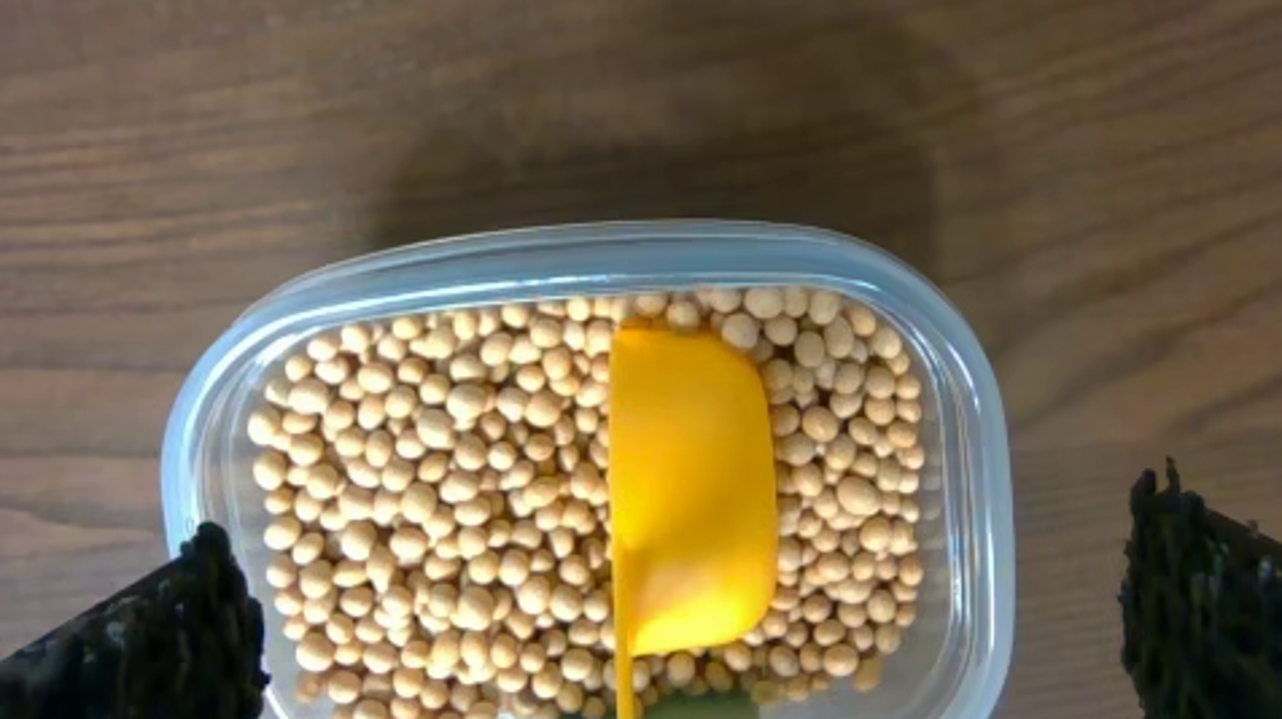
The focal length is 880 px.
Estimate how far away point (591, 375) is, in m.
0.178
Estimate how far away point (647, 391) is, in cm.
16.7
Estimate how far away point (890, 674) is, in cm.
18.5
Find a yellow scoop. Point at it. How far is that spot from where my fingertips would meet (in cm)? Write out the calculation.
Where the fingertips would meet: pixel (660, 601), depth ≈ 9.5 cm
Yellow scoop: pixel (690, 432), depth ≈ 16.6 cm
Forward = object depth - fingertip depth = 16.6 - 9.5 = 7.1 cm
Right of the fingertips ≈ 0.6 cm
Down from the fingertips ≈ -0.6 cm
Straight-line distance = √(forward² + right² + down²) = √(7.1² + 0.6² + (-0.6)²) = 7.2 cm
